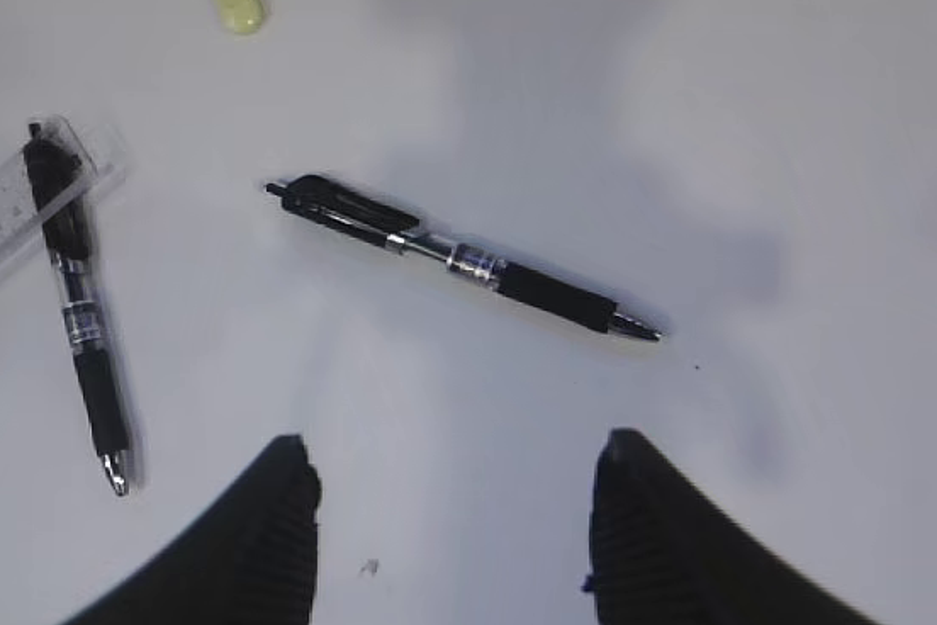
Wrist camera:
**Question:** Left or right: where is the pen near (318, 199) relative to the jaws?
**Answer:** left

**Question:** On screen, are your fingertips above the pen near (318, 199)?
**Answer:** no

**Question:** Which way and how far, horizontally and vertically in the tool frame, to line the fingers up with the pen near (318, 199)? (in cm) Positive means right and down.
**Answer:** [-4.2, 2.1]

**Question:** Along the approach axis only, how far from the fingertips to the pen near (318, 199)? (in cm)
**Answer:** 18.2

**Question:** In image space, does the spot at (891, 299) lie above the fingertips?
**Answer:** yes

